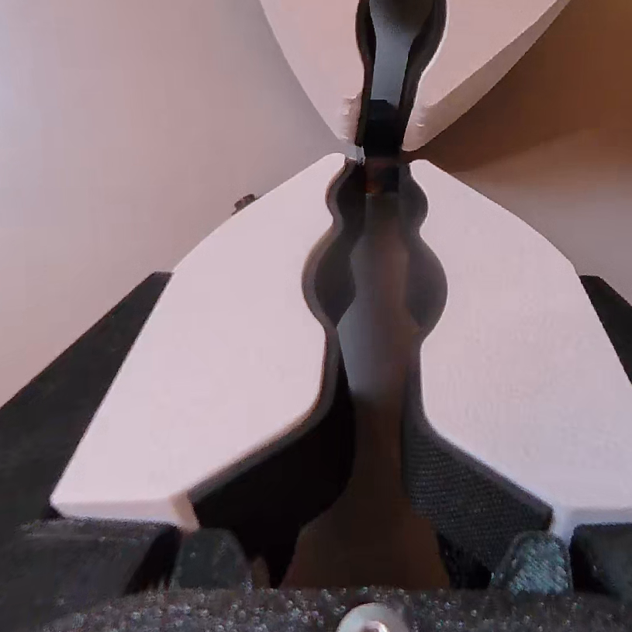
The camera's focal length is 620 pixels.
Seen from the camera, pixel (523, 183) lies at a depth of 5.9 inches.
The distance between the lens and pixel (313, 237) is 4.0 inches.
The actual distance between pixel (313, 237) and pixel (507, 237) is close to 1.3 inches.
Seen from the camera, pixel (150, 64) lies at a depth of 5.7 inches.
